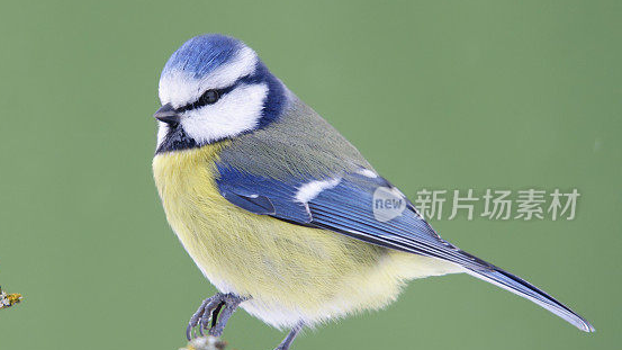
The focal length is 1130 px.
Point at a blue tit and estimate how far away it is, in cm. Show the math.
Pixel: (288, 204)
Endpoints: (160, 102), (592, 329)
Apparent size = sqrt((592 - 160)**2 + (329 - 102)**2) = 488 px
True size ~ 10.3 cm
Depth = focal length * true size / apparent size = 1130 * 10.3 / 488 = 23.9 cm
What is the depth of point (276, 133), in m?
0.25
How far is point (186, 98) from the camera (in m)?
0.23
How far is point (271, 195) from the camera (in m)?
0.24
